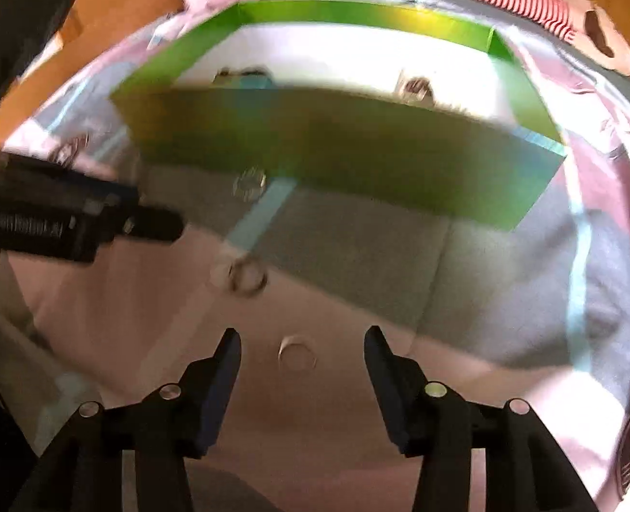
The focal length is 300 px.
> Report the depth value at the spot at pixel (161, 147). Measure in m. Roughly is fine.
Its depth is about 0.18m.
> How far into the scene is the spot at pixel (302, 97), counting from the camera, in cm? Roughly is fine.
The spot at pixel (302, 97) sits about 12cm away.
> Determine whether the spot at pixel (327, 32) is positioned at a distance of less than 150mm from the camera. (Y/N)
N
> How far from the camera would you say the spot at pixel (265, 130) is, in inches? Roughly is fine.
Maybe 6in.
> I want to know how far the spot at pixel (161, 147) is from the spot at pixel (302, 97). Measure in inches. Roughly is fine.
Just about 5in.
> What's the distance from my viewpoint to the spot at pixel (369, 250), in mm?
Roughly 157mm from the viewpoint.
